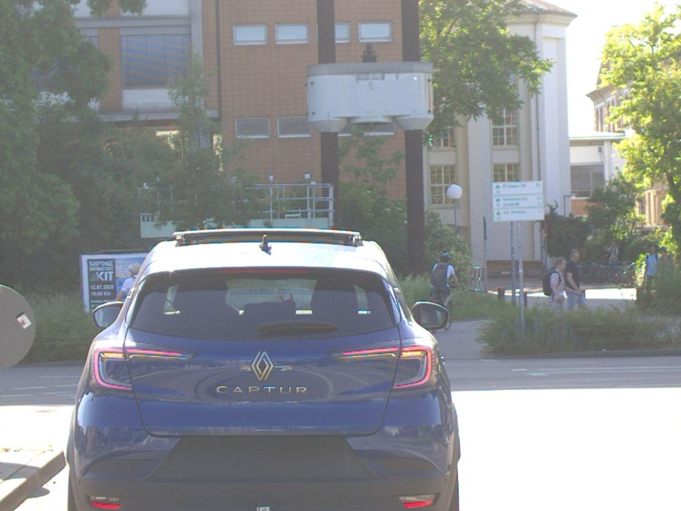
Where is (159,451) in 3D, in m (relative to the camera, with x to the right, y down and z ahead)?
(-0.76, 0.82, 8.47)

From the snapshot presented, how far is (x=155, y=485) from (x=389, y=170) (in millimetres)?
57279

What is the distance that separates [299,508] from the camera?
8459 mm

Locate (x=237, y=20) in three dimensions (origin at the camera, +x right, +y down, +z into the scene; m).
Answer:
(-4.01, -9.08, 78.36)

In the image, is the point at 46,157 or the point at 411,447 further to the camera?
the point at 46,157

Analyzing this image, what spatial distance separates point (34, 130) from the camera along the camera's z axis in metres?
51.6

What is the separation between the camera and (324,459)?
842cm

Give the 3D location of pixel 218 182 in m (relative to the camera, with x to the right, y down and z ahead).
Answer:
(-2.44, -1.45, 40.09)

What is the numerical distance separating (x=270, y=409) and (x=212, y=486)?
1.31ft

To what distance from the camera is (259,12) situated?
78312 millimetres

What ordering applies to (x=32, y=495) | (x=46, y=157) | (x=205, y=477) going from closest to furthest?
1. (x=205, y=477)
2. (x=32, y=495)
3. (x=46, y=157)

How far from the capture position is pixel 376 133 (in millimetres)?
66086

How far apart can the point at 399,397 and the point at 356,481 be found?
395 mm

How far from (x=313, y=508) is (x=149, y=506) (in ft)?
2.25

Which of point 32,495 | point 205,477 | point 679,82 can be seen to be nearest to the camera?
point 205,477

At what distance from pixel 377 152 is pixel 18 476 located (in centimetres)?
5505

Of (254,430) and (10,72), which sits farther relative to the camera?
(10,72)

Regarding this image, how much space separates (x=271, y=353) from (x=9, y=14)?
46135 millimetres

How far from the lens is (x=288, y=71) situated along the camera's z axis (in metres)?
78.3

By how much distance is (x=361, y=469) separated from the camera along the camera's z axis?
851 centimetres

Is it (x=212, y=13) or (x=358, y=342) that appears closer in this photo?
(x=358, y=342)

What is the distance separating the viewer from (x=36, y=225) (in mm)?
52089

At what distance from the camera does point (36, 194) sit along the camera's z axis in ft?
171
